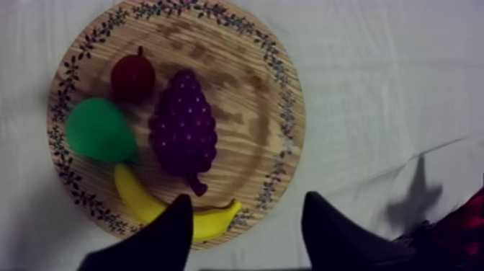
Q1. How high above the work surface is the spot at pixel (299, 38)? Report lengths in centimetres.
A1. ~0.0 cm

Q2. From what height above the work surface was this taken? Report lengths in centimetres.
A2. ~33.8 cm

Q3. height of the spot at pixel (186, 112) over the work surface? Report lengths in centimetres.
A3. ~4.8 cm

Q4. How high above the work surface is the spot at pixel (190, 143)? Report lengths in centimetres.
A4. ~5.3 cm

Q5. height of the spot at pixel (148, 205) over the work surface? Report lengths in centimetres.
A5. ~4.0 cm

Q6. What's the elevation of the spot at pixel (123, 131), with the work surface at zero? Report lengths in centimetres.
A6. ~4.2 cm

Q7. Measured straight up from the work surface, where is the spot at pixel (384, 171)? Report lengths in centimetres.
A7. ~0.0 cm

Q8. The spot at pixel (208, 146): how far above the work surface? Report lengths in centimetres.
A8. ~4.8 cm

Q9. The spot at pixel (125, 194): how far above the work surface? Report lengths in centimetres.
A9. ~3.4 cm

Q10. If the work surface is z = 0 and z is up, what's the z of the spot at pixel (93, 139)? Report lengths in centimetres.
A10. ~6.1 cm

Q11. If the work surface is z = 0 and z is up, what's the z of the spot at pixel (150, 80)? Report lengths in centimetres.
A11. ~3.7 cm

